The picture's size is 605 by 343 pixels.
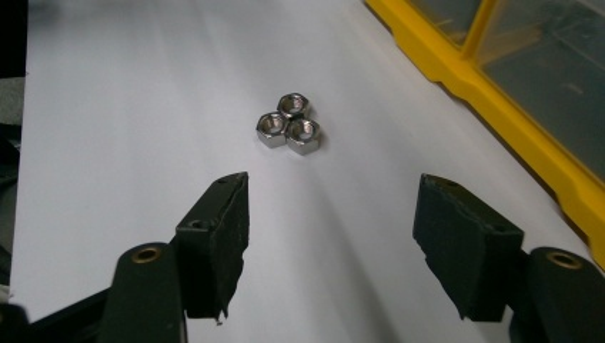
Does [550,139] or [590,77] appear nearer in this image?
[590,77]

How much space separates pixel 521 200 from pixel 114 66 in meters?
0.328

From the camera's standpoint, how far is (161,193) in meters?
0.204

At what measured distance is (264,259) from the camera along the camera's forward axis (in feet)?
0.574

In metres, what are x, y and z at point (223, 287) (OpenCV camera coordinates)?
(-0.019, 0.028, 0.073)

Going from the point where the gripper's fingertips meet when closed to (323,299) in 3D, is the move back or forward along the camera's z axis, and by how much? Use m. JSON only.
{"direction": "forward", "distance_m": 0.049}

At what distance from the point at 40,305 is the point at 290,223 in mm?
148

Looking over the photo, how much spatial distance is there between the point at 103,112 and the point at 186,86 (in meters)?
0.068

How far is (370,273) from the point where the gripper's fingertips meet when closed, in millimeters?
76

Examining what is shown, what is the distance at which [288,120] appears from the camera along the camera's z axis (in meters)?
0.208

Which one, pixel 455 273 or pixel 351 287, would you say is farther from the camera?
pixel 351 287

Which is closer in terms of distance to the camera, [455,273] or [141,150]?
[455,273]

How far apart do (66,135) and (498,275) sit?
11.29 inches

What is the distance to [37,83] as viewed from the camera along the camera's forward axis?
27.1 cm

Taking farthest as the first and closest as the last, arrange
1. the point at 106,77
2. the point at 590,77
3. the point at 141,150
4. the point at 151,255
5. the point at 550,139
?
the point at 106,77, the point at 141,150, the point at 550,139, the point at 590,77, the point at 151,255

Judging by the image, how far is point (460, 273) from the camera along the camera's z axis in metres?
0.077

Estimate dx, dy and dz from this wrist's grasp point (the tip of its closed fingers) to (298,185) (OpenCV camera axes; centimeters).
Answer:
(-1.1, 0.2, 8.5)

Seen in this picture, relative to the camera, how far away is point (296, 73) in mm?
249

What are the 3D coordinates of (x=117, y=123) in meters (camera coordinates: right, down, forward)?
(-0.144, -0.037, 0.240)

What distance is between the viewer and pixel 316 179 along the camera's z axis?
0.198m

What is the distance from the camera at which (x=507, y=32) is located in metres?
0.169

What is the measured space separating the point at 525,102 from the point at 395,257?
0.115 m

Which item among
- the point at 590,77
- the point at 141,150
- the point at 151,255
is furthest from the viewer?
the point at 141,150

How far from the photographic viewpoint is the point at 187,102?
0.245 metres

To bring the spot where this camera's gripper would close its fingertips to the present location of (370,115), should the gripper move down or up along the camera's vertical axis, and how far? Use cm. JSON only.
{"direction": "up", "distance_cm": 4.7}

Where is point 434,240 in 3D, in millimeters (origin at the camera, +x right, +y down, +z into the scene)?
(38, 20, 90)
